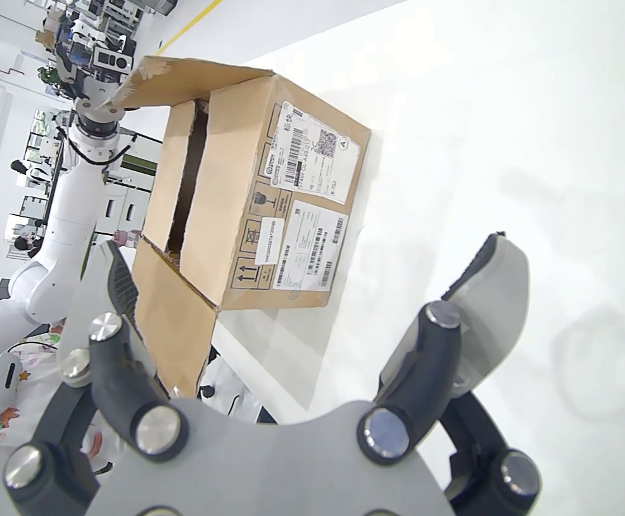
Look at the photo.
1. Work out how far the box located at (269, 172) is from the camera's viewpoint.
Somewhere near 28.6 cm.
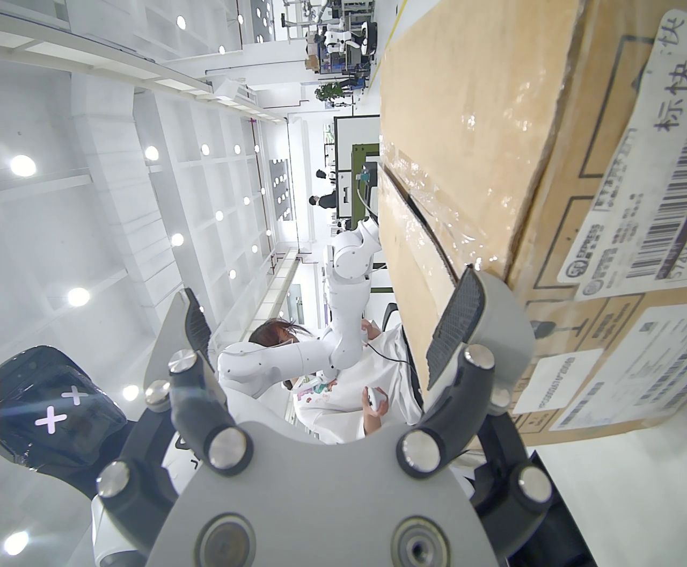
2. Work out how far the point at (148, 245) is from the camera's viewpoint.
Somewhere near 438.9 cm.
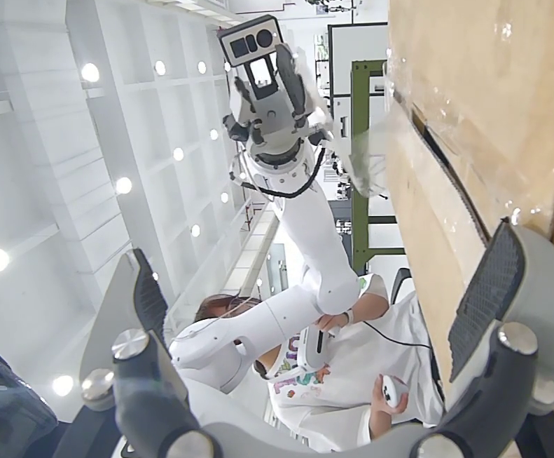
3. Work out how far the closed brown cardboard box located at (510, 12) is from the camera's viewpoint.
Somewhere near 7.7 cm.
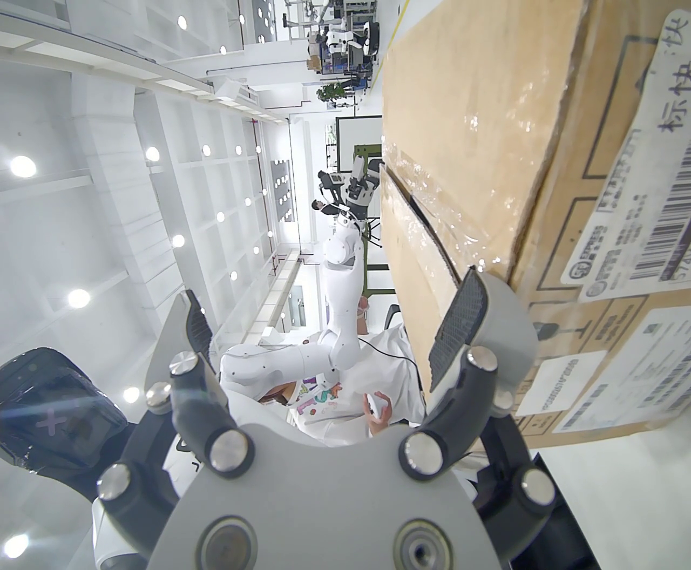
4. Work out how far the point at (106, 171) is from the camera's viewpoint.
Somewhere near 373.5 cm.
